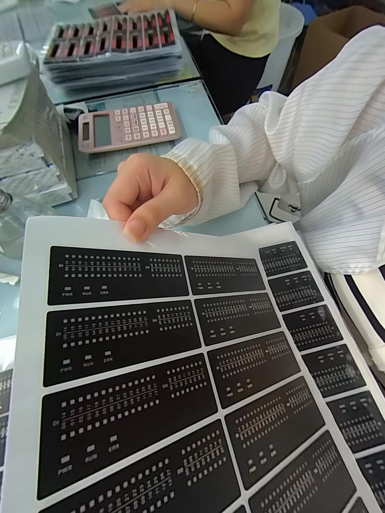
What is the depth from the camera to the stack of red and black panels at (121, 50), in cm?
51.6
